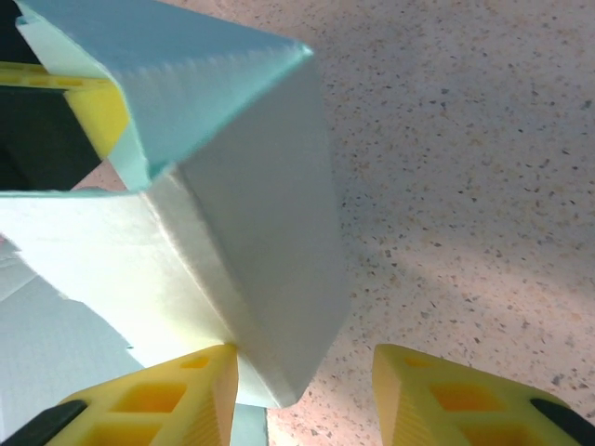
At what distance from the camera does the spot at pixel (392, 77) appear? Give it in inches. -> 9.6 inches
What is the distance between the camera and the spot at pixel (396, 181)? Give it in inches. -> 8.8 inches
I want to know how far the spot at pixel (550, 170) is from the camera. Give it in inches. -> 7.2 inches
How much distance separates the camera from the spot at pixel (456, 181)? Give it in inches. -> 8.1 inches
Which has the larger depth value, the spot at pixel (67, 152) or the spot at pixel (466, 136)? -> the spot at pixel (466, 136)
Quick check: how far is the spot at pixel (67, 152) from the spot at pixel (550, 170)? Give it in inches. -> 9.3 inches
